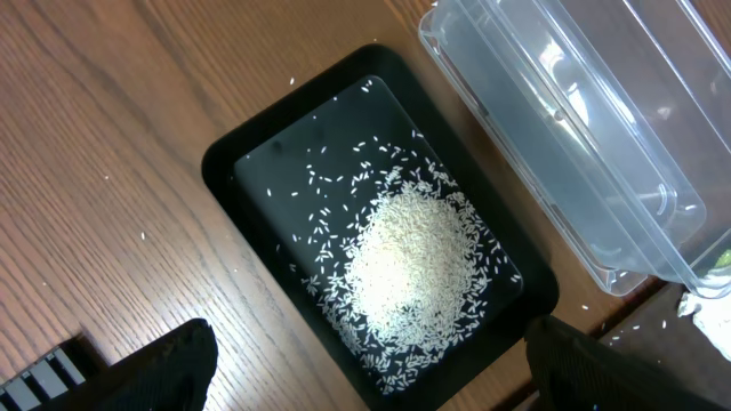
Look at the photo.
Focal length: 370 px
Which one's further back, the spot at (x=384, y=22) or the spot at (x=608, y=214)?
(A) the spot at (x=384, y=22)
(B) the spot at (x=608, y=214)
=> A
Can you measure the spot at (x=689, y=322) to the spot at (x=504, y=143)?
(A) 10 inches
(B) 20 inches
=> A
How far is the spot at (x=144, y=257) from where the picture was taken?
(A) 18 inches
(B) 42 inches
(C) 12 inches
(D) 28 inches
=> C
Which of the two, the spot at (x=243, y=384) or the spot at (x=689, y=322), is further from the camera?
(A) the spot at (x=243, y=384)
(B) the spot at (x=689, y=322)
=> B
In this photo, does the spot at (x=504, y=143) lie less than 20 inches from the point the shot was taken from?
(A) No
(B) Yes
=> B
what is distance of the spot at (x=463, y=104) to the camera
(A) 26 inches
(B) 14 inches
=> B
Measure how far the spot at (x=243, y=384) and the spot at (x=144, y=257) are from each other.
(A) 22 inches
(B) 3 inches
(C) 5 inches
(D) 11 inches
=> C
